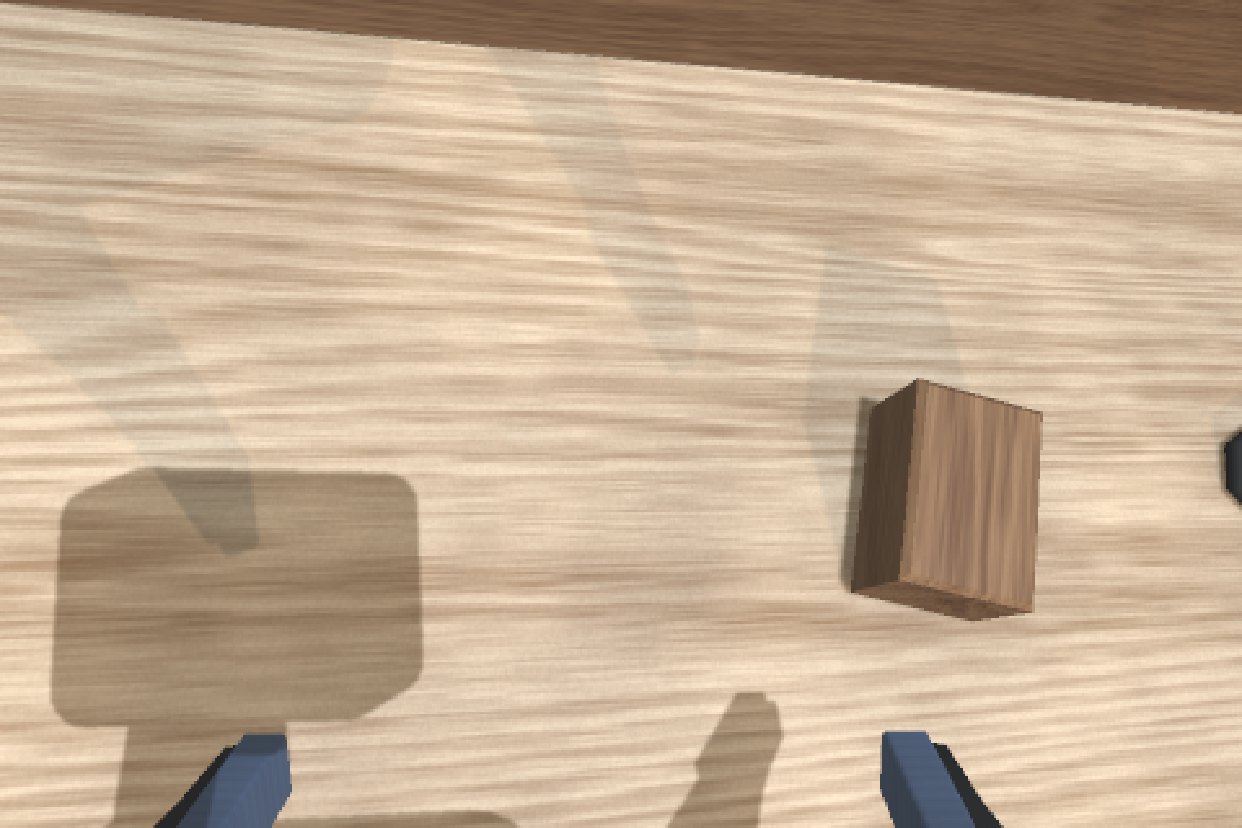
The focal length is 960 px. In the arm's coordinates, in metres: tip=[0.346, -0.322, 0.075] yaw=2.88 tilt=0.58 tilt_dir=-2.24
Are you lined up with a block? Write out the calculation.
Block: pixel (950, 503)
Where the gripper would land: (545, 750)
Error right in the image ≈ 0.068 m
Error up in the image ≈ 0.041 m
Image right, in the arm's axes = (cos(yaw), sin(yaw)) = (cos(2.88), sin(2.88)) = (-0.966, 0.259)
Image up, in the arm's axes = (-sin(yaw), cos(yaw)) = (-0.259, -0.966)
Move = error right * image right + error up * image up = 0.068 * (-0.966, 0.259) + 0.041 * (-0.259, -0.966) = (-0.076, -0.022) m
Goal = tip + move = (0.346, -0.322) + (-0.076, -0.022) = (0.270, -0.344) m
Distance to move = sqrt((-0.076)^2 + (-0.022)^2) = 0.079 m
Lined up (within 0.02 m)? 0.079 >= 0.02, so no
